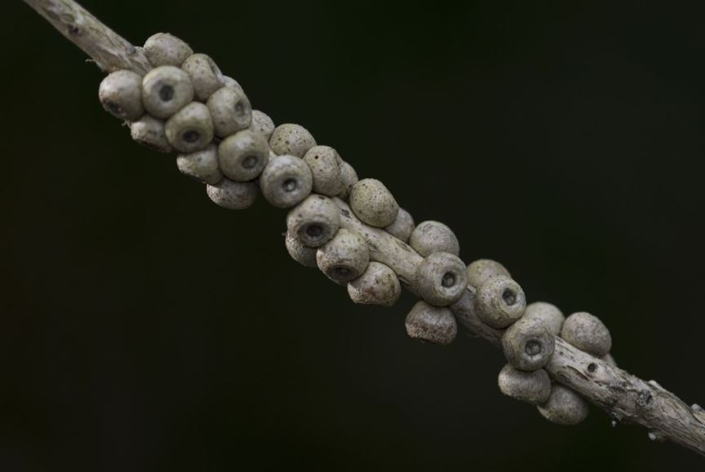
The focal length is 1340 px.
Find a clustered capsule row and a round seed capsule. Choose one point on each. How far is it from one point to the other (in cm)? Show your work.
Clustered capsule row: at (315, 217), depth ≈ 11.7 cm
Round seed capsule: at (441, 279), depth ≈ 11.9 cm
Difference in the image plane ≈ 1.2 cm
Depth difference = 11.9 - 11.7 = 0.2 cm
Total distance = sqrt(difference in the image plane^2 + depth difference^2) = sqrt(1.2^2 + 0.2^2) = 1.2 cm
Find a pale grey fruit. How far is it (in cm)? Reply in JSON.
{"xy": [122, 94], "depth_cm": 11.2}
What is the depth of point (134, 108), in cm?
11.3
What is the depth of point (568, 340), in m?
0.13
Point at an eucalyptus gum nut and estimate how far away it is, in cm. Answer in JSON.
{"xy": [431, 324], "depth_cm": 12.1}
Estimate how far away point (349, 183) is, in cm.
12.3
